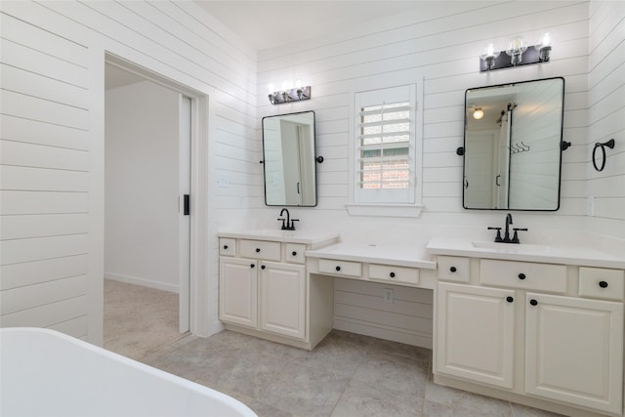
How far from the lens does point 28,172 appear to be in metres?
1.54

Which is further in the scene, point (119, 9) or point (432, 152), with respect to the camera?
point (432, 152)

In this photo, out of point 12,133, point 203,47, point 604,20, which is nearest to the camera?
point 12,133

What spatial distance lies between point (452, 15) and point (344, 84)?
1000mm

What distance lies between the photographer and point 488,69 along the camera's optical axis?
2291mm

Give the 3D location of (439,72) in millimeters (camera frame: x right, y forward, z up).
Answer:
(1040, 2459, 1108)

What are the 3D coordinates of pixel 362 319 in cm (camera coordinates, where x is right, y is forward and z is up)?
(46, 276, -102)

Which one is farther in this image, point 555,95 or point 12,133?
point 555,95

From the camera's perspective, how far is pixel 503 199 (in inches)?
88.7

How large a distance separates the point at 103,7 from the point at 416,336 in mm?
3258

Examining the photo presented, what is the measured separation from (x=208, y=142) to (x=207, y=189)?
43cm

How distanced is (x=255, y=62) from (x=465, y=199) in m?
2.52

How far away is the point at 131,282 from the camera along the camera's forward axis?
4.34m

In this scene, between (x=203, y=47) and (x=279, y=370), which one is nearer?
(x=279, y=370)

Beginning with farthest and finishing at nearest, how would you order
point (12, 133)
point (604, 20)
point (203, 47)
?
1. point (203, 47)
2. point (604, 20)
3. point (12, 133)

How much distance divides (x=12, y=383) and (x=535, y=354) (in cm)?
250

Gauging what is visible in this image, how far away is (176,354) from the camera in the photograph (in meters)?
2.36

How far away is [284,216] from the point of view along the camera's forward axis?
10.1ft

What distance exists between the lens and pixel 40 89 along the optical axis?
5.16 ft

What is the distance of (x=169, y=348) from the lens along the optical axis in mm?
2471

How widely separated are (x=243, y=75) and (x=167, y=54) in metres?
0.90

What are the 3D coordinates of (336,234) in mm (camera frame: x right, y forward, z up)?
(222, 2789, -244)

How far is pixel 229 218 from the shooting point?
115 inches
